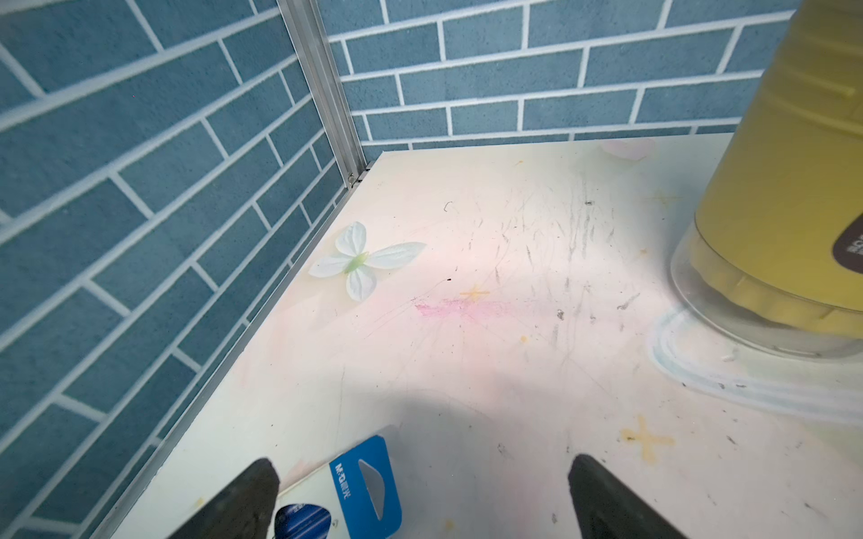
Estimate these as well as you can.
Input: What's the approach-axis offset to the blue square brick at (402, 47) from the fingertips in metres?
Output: The gripper's remaining advance to be level with the blue square brick at (402, 47) is 0.395m.
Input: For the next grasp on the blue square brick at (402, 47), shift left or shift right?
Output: In the photo, the blue square brick at (402, 47) is found to the left of the gripper.
